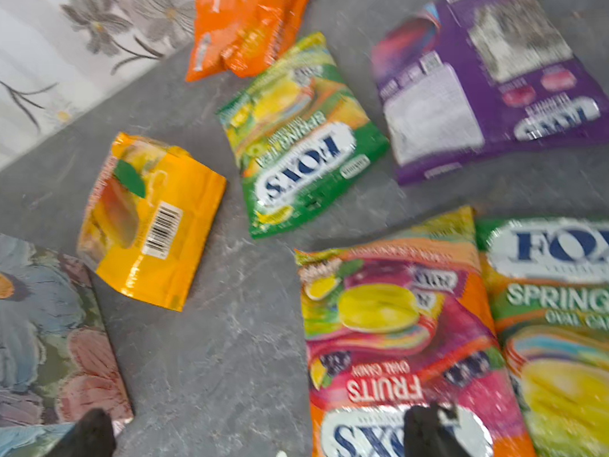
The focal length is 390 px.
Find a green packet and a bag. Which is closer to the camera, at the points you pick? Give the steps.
Green packet: pixel (305, 139), depth ≈ 33.2 cm
Bag: pixel (393, 299), depth ≈ 25.0 cm
Comparison: 25.0 < 33.2
Closer: bag
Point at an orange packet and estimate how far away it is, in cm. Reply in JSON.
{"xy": [252, 5], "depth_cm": 41.9}
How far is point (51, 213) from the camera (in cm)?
59.4
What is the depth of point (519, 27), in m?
0.27
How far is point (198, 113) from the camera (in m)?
0.48
